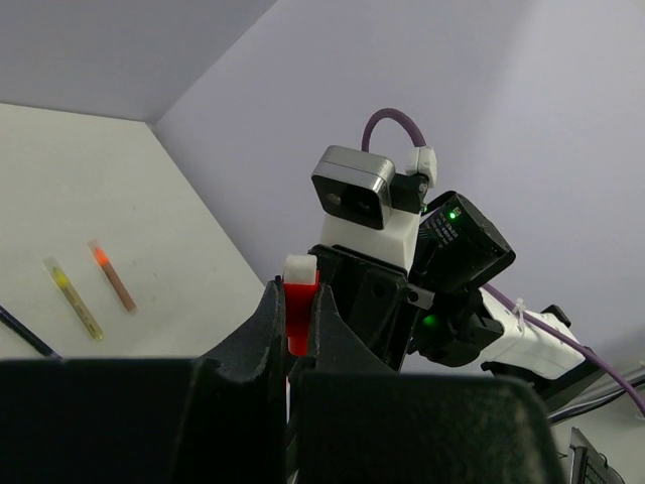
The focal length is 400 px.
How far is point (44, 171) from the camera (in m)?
0.56
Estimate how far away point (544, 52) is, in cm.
71.1
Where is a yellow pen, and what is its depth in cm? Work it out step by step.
Pixel: (61, 279)
Edge pixels: (47, 259), (101, 339)
Apparent size = sqrt((101 - 47)^2 + (339 - 259)^2) = 97 px
Actual size: about 12.0 cm
Depth = focal length * actual size / apparent size = 400 * 12.0 / 97 = 49.5 cm
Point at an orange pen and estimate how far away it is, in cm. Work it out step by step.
Pixel: (102, 259)
Edge pixels: (91, 241), (133, 312)
Apparent size = sqrt((133 - 91)^2 + (312 - 241)^2) = 82 px
Actual size: about 11.9 cm
Depth = focal length * actual size / apparent size = 400 * 11.9 / 82 = 58.0 cm
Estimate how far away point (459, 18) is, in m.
0.73
